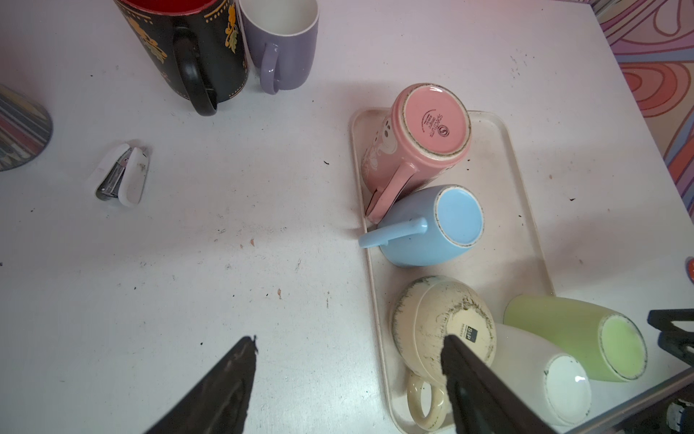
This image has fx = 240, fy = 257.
Question: I need to point straight at the lavender mug at 287,46. How much left/right, how much up/down?
A. right: 3 in, then up: 5 in B. left: 3 in, then down: 5 in C. left: 3 in, then up: 5 in D. right: 3 in, then down: 5 in
Answer: C

Question: How far in front of the end effector tip, along its axis, is the lavender mug at 287,46?
A. 27 in B. 10 in C. 16 in D. 43 in
Answer: B

Question: Sideways move to line up with the black mug at 189,32, please.
A. left: 6 in B. right: 6 in
Answer: A

Question: my fingertips and the green mug at 584,327, less than 17 in apart?
A. No B. Yes
Answer: B

Question: Give the vertical distance between the gripper's pointing direction and the black mug at 189,32 in the hand-mounted camera view.
A. down: 5 in B. up: 5 in
Answer: B

Question: The black mug at 189,32: how far in front of the fingers, along the direction the hand points?
A. 8 in B. 5 in C. 13 in
Answer: A

